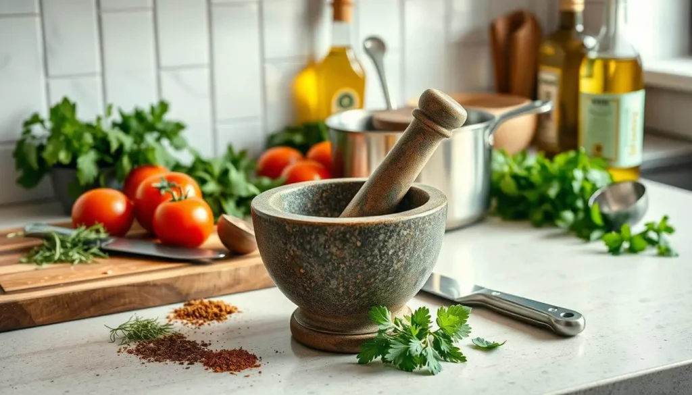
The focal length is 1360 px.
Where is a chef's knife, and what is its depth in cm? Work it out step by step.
Pixel: (134, 246)
Endpoints: (25, 227), (226, 255)
Apparent span = sqrt((226 - 25)^2 + (255 - 227)^2) = 203 px
Physical span ≈ 20.3 cm
Depth = focal length * physical span / apparent span = 1360 * 20.3 / 203 = 136.0 cm
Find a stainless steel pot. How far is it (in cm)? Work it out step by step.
Pixel: (444, 165)
Endpoints: (332, 146), (490, 163)
Apparent span = sqrt((490 - 332)^2 + (163 - 146)^2) = 159 px
Physical span ≈ 17.2 cm
Depth = focal length * physical span / apparent span = 1360 * 17.2 / 159 = 147.1 cm
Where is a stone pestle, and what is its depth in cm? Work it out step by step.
Pixel: (407, 156)
Endpoints: (355, 217), (452, 99)
Apparent span = sqrt((452 - 355)^2 + (217 - 99)^2) = 153 px
Physical span ≈ 13.1 cm
Depth = focal length * physical span / apparent span = 1360 * 13.1 / 153 = 116.4 cm
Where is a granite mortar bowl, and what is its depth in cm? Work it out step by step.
Pixel: (345, 256)
Endpoints: (265, 264), (440, 246)
Apparent span = sqrt((440 - 265)^2 + (264 - 246)^2) = 176 px
Physical span ≈ 14.7 cm
Depth = focal length * physical span / apparent span = 1360 * 14.7 / 176 = 113.6 cm
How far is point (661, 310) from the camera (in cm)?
123.2
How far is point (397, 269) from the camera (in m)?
1.122
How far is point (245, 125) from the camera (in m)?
1.737
